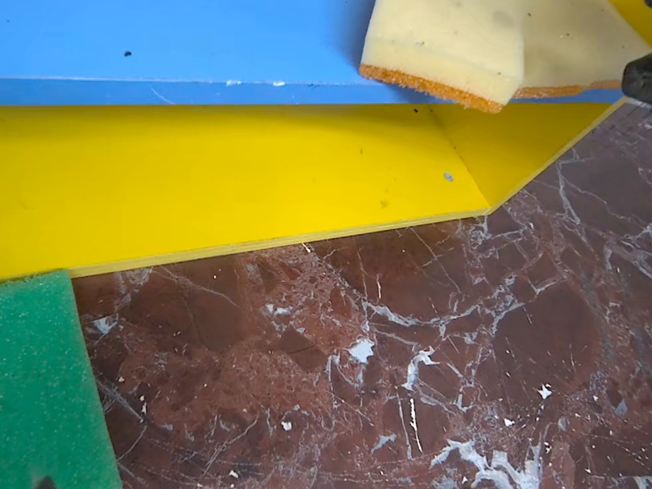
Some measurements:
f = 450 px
Query: For this image, determine the depth of the green sponge located at (23, 403). Say it as you would aloud.
Result: Eight inches
Query: how far away is the spot at (510, 431) from the camera in this shot
Say it as you would aloud.
Result: Fourteen inches
Query: Let me check the distance from the spot at (510, 431) to the green sponge located at (23, 403). Say it as you would aloud.
Result: Twelve inches
Query: Find the depth of the spot at (389, 65). Say it as you would aloud.
Result: Eight inches
Query: Check: the spot at (497, 393) nearer than 30 inches to camera? Answer yes or no.
Result: Yes
Query: Camera distance of the spot at (73, 33)? Say it as you would aloud.
Result: Six inches
Query: Which has the larger distance to the camera, the spot at (340, 372) or the spot at (27, 318)?
Result: The spot at (340, 372)
